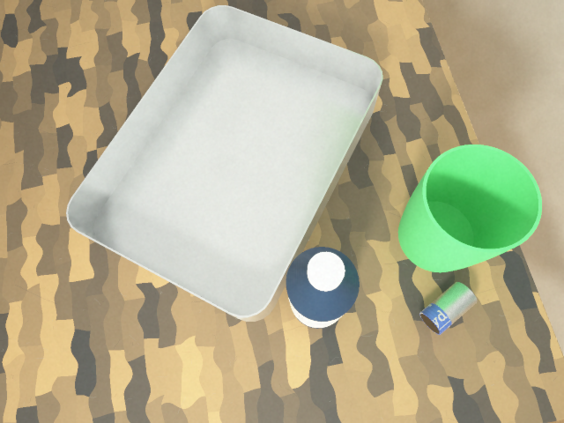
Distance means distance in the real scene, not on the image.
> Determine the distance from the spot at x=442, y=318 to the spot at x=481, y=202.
around 0.15 meters
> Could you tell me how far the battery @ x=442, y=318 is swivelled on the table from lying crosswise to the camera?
around 37°
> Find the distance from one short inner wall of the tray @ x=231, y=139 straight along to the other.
around 0.38 meters
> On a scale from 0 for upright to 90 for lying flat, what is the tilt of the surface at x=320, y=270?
around 90°
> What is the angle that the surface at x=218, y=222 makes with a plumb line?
around 90°
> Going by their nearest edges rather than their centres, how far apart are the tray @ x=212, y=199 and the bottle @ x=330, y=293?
around 0.01 meters
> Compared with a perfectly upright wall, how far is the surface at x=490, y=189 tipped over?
around 2°
